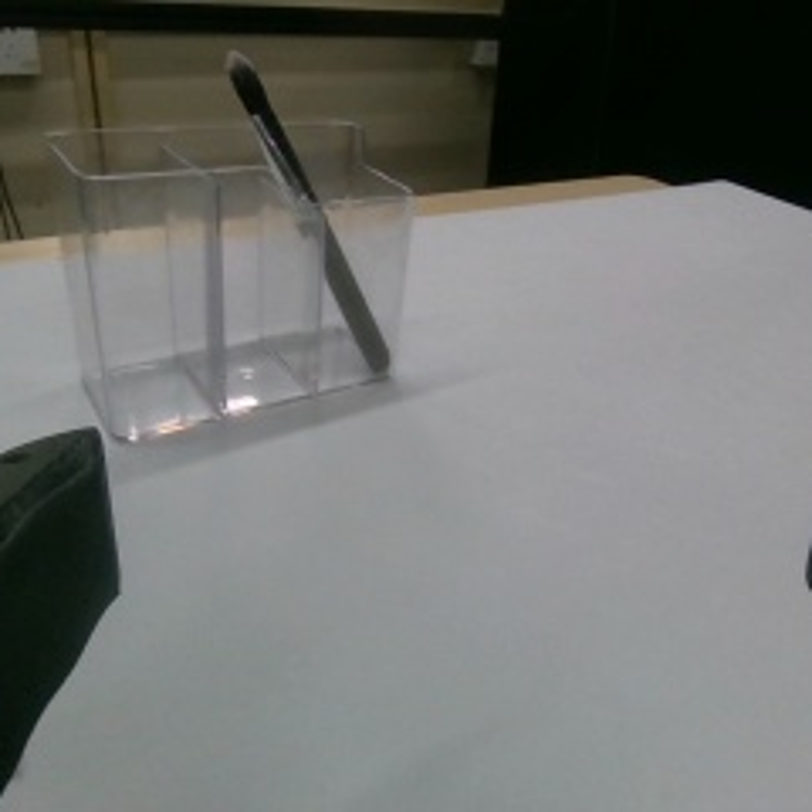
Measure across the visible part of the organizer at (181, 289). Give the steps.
Physical size ≈ 11.4 cm
Edges: (204, 125), (278, 404)
Size in pixels = √((278 − 204)² + (404 − 125)²) = 289 px
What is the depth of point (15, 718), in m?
0.068
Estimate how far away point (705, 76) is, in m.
1.262
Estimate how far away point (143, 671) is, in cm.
19.5
